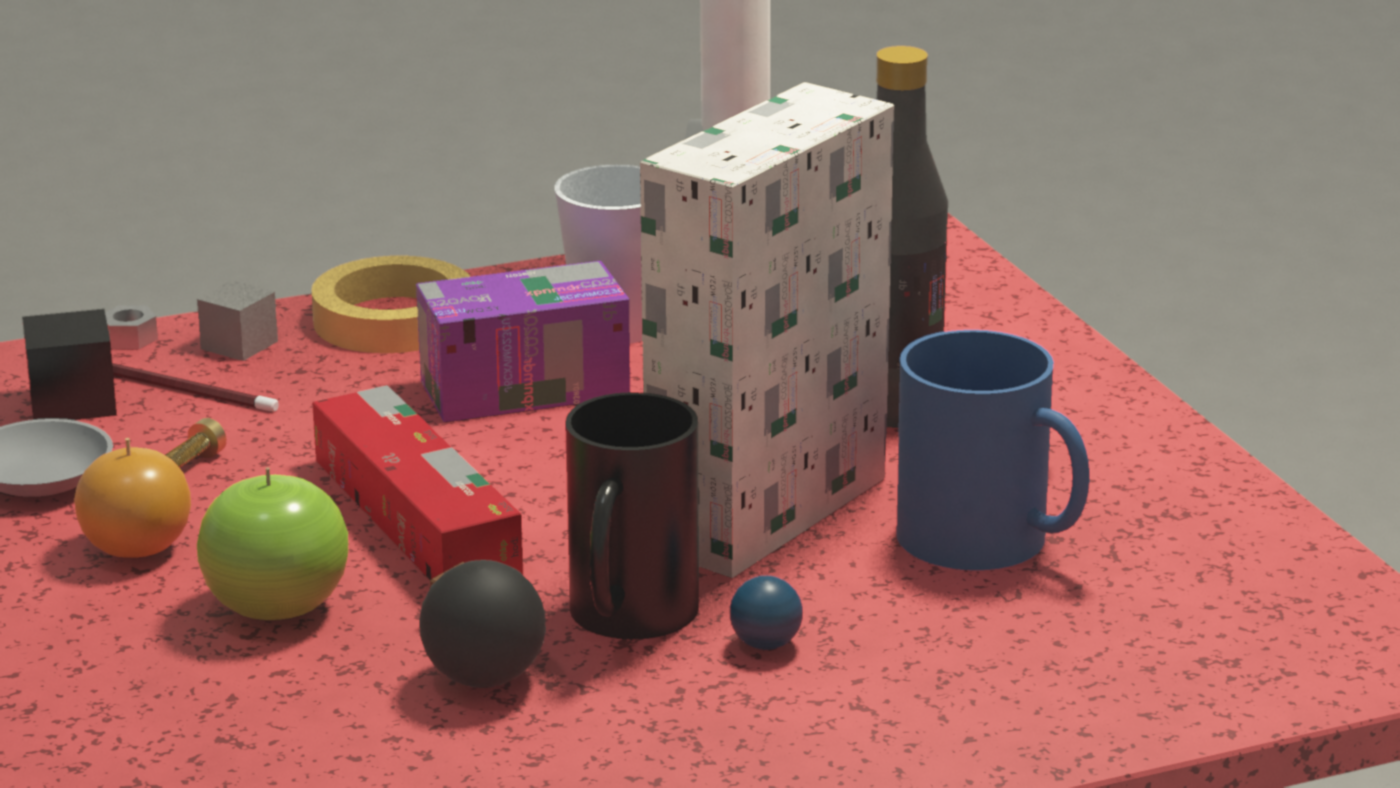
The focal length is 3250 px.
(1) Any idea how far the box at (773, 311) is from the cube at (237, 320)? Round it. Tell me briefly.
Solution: It's about 0.4 meters.
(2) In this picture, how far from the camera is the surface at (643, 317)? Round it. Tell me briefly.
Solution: 1.8 meters.
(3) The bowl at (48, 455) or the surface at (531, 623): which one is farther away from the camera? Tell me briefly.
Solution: the bowl at (48, 455)
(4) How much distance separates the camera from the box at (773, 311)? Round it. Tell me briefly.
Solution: 1.8 meters, roughly.
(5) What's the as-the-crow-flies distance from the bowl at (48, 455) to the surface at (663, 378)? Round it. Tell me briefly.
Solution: Around 0.4 meters.
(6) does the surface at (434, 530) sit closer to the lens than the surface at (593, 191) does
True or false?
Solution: True
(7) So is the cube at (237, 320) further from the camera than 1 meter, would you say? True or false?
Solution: True
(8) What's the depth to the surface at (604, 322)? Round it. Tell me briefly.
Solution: Somewhere near 2.0 meters.
